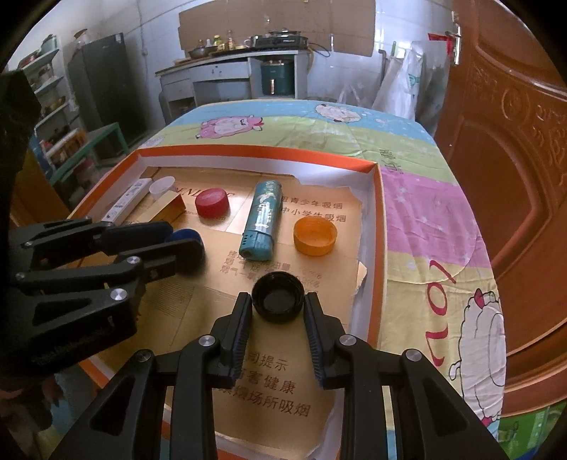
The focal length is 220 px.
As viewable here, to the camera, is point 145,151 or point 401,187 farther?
point 145,151

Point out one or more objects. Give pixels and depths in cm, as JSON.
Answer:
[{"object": "black cap", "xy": [278, 298], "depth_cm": 12.7}]

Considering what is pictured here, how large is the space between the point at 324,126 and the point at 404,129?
0.166 meters

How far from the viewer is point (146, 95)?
5.973 feet

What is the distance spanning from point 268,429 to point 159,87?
2876mm

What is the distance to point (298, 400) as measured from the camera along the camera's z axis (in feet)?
0.315

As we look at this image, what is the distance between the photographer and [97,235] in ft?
0.345

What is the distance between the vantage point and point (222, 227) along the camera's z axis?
0.560 feet

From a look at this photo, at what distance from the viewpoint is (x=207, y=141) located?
0.294 m

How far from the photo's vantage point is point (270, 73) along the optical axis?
4.027ft

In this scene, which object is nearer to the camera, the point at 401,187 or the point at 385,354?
the point at 385,354

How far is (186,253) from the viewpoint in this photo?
121mm

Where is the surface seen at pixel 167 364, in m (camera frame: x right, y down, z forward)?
(-0.042, 0.046, 0.065)

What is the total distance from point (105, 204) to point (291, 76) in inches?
60.81

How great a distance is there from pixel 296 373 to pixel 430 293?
0.111m

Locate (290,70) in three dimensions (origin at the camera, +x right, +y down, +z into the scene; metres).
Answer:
(0.074, -1.206, 1.185)

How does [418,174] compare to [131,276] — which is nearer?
[131,276]

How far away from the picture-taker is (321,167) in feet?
0.633
